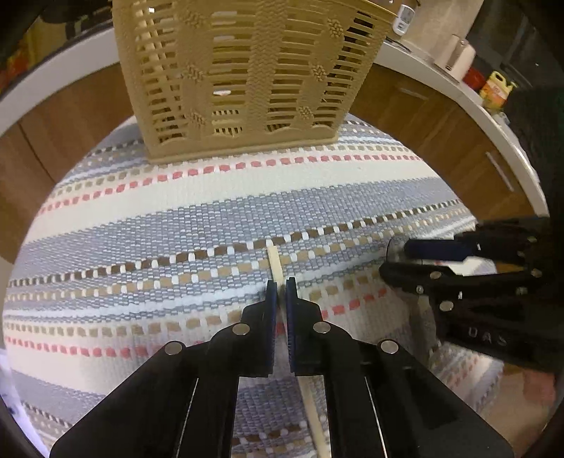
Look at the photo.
The distance from the surface at column 144, row 216 to the surface at column 114, row 299 is 0.064 metres.
The distance from the surface at column 121, row 215 to the surface at column 138, row 356 is 0.102 metres.
The distance from the surface at column 263, row 215 to the surface at column 373, row 75 is 0.408 metres.
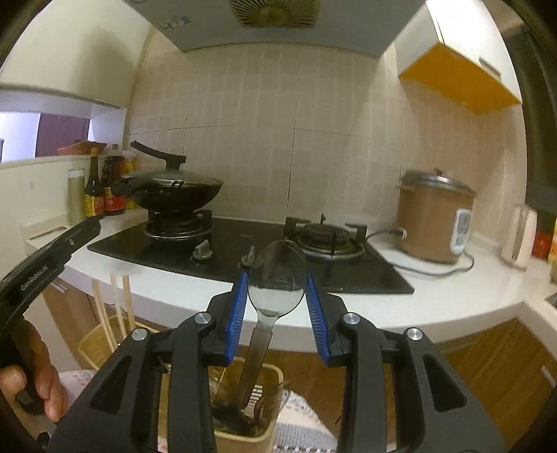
The distance from the surface at column 112, row 153 to the surface at column 214, row 337 is 0.933 metres.
The distance from the surface at column 292, row 354 to the surface at column 410, row 89 is 1.037 metres.
The distance from the surface at column 444, row 181 to the surface at column 219, row 344 is 0.616 metres.
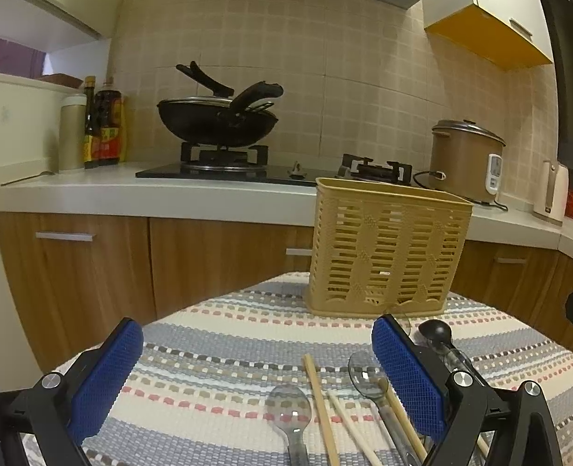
The distance from the surface at column 62, row 205 to the surface at column 39, row 145 is 0.321 metres.
The distance from the surface at column 48, row 53 to the surface at column 372, row 407 is 1.459 metres.
The distance from the surface at column 376, row 275 to the surface at column 73, row 47 is 1.278 metres.
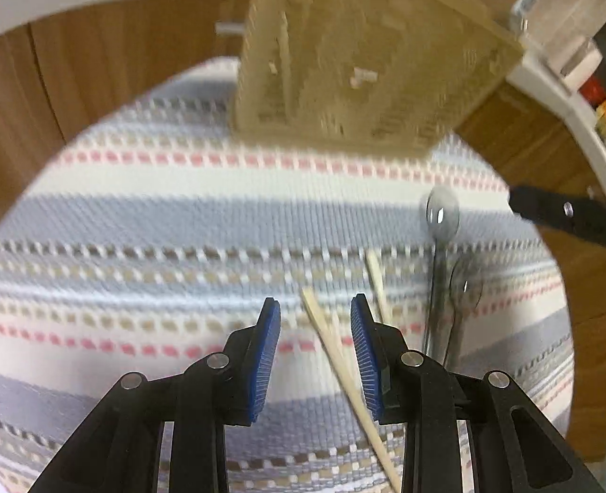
The distance from the surface at column 298, row 50 to the surface at column 292, row 400 is 0.196 metres.
The distance from the surface at column 478, row 35 to the surface at column 407, row 162 is 0.137 metres.
The distance from the surface at column 239, row 371 to the surface at column 333, row 43 is 0.158 metres.
